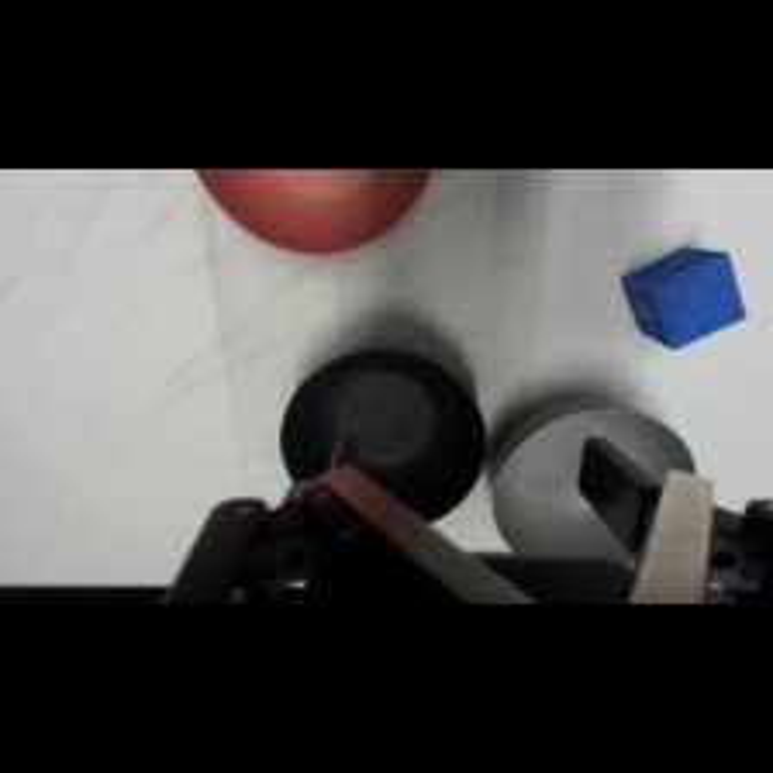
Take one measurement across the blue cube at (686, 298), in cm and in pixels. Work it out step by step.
True span ≈ 6.7 cm
Edges: (669, 257), (703, 337)
Span in the image = sqrt((703 - 669)^2 + (337 - 257)^2) = 87 px
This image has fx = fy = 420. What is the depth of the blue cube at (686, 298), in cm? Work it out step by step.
Depth = focal length * true span / span in the image = 420 * 6.7 / 87 = 32.3 cm
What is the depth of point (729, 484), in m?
0.420
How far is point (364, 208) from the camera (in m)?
0.325
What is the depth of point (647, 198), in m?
0.333
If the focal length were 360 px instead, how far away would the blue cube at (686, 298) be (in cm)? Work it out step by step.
Depth = focal length * true span / span in the image = 360 * 6.7 / 87 = 27.7 cm
